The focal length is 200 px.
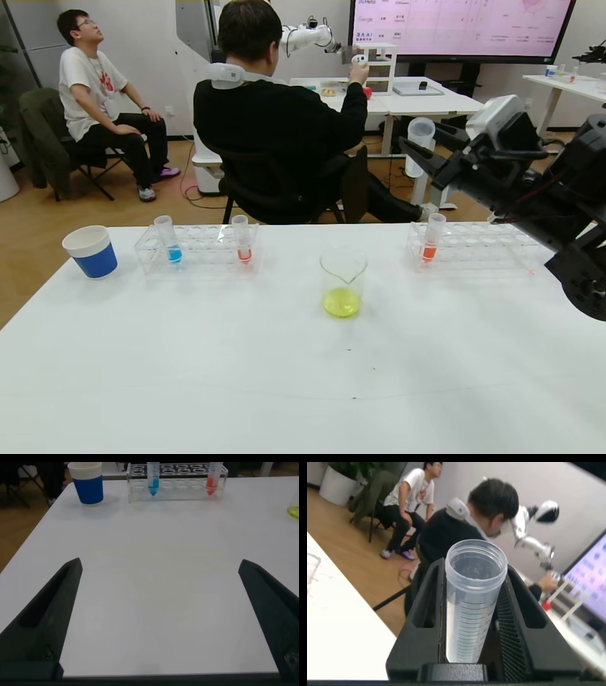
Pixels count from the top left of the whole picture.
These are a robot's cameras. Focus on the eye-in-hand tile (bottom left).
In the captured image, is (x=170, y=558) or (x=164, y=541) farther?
(x=164, y=541)

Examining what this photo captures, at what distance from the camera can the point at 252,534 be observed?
0.402 metres

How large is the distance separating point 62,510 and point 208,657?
44.9 centimetres

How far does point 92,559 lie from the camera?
0.349 meters

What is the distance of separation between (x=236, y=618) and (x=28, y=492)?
2908mm

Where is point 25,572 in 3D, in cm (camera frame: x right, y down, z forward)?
(-20.5, -0.3, 32.6)

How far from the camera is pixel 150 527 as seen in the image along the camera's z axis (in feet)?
1.393

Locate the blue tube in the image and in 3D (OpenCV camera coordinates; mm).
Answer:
(153,477), at (8, -230, 476)

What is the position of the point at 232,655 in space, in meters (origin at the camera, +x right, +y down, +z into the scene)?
(0.093, 0.091, 0.226)

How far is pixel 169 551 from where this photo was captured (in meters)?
0.363

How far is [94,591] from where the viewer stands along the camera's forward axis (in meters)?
0.296

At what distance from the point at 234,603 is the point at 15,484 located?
9.392 ft

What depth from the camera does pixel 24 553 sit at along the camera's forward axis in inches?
14.18

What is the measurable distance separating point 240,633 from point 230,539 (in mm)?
208

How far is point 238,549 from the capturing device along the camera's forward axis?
366mm

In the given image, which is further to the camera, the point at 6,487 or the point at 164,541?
the point at 6,487

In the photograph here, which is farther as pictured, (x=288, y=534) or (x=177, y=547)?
(x=288, y=534)

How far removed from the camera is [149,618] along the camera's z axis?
0.861 ft
